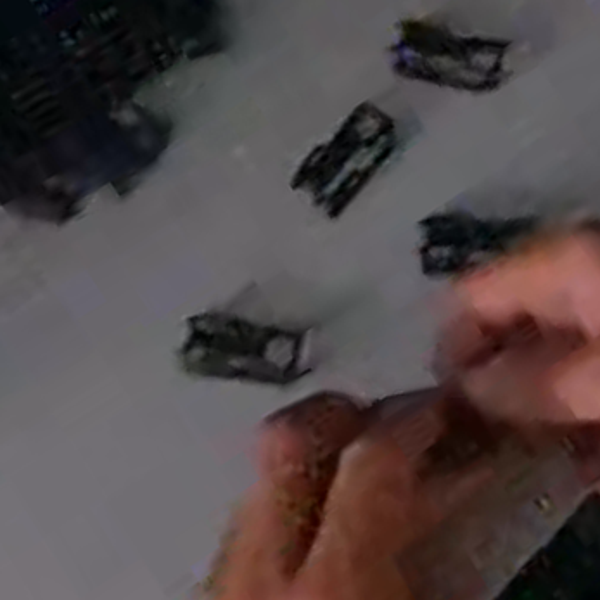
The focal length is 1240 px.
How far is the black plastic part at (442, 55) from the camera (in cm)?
44.7
